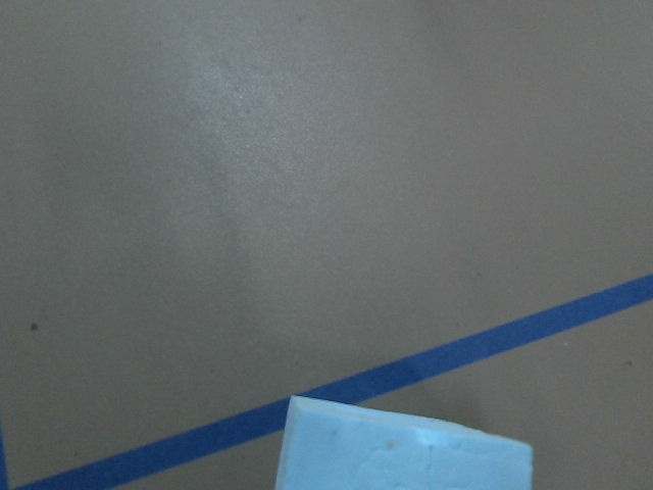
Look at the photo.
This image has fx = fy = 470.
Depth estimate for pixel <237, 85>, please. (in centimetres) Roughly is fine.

21 cm

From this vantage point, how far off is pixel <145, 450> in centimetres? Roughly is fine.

16 cm

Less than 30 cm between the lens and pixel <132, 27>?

yes

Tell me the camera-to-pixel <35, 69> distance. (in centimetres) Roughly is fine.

20 cm

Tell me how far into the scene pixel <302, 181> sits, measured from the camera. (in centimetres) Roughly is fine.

20 cm

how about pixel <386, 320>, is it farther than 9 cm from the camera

yes

